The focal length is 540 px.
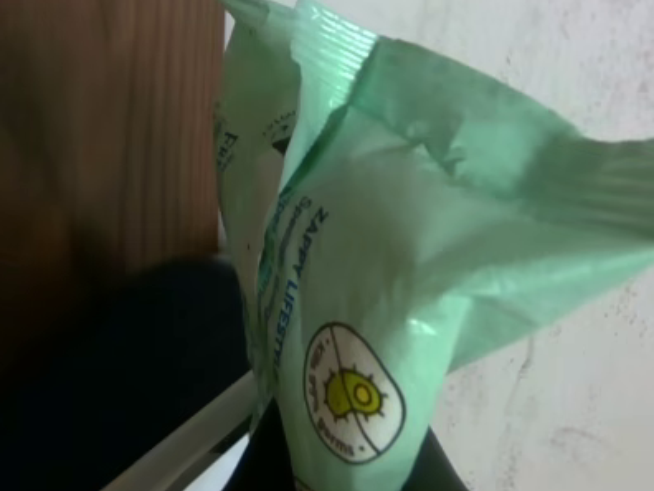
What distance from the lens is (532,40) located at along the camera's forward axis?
162 mm

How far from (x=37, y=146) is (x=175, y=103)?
6.0 centimetres

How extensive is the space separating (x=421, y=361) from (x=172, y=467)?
3.02 inches

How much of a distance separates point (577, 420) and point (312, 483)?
16.2 cm

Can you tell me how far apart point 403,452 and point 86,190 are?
0.137 metres

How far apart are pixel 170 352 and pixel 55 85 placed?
0.262 feet

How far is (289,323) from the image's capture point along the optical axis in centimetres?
7.2

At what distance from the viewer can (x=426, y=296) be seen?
0.212ft

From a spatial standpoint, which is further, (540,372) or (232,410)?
(540,372)

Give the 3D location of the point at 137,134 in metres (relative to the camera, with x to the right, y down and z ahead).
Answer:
(-0.064, -0.037, 0.180)

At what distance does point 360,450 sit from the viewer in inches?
2.51

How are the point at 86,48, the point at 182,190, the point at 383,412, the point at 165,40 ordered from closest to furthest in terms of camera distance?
the point at 383,412 < the point at 86,48 < the point at 165,40 < the point at 182,190

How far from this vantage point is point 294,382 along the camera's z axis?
0.069 meters

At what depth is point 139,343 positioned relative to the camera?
0.492 feet

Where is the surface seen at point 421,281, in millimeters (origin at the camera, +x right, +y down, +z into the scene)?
(12, 4, 65)

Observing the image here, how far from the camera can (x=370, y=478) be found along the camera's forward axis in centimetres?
6.4

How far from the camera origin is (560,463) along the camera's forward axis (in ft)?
0.660

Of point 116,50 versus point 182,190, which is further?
point 182,190

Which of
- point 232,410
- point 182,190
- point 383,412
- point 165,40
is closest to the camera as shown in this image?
point 383,412

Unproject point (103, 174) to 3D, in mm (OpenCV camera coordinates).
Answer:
(-71, -23, 170)

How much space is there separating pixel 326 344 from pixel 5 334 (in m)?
0.122

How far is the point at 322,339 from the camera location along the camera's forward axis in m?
0.067

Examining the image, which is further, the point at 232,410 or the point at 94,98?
the point at 94,98
